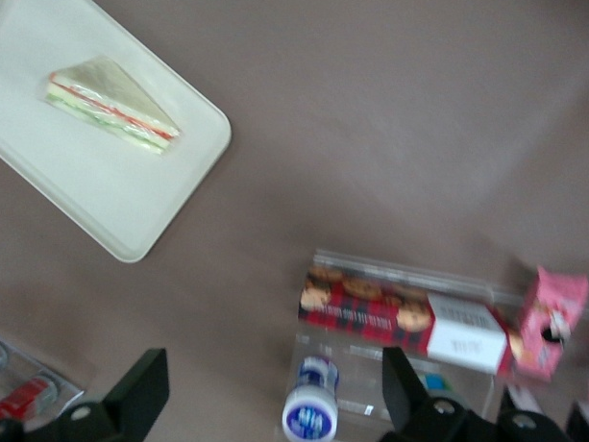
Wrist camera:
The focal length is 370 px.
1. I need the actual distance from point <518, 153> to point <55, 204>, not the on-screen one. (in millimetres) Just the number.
651
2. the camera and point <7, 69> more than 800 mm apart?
No
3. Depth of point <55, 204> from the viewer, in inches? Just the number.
22.1
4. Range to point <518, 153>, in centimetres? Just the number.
45.2
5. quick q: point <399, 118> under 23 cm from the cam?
No
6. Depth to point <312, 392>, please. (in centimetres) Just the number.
36.3
